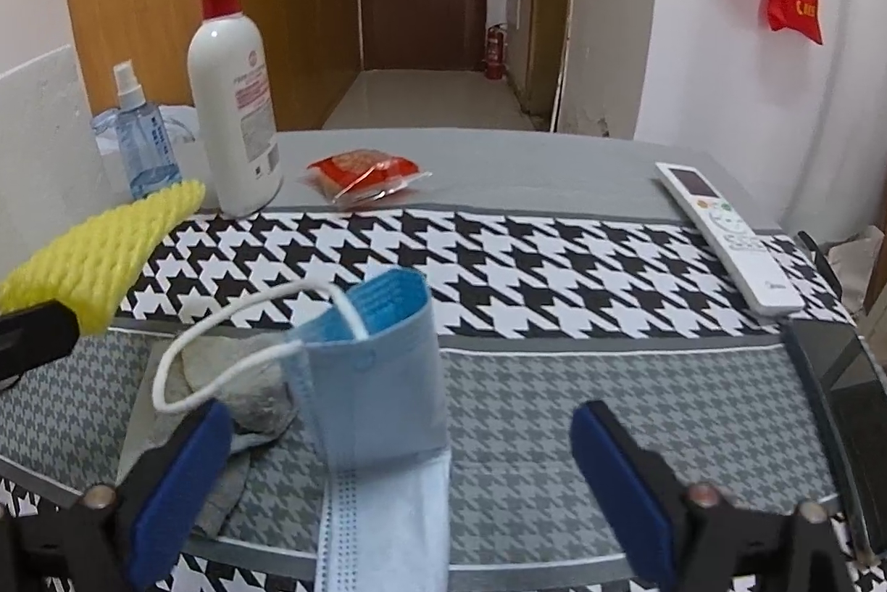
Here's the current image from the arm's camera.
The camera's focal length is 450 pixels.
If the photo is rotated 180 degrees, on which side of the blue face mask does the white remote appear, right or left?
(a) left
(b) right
(a) left
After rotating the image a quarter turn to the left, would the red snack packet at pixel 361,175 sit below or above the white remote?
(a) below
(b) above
(a) below
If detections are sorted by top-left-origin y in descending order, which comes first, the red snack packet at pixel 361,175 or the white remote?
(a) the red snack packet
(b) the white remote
(b) the white remote
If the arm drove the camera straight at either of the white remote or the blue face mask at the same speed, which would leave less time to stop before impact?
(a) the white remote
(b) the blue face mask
(b) the blue face mask
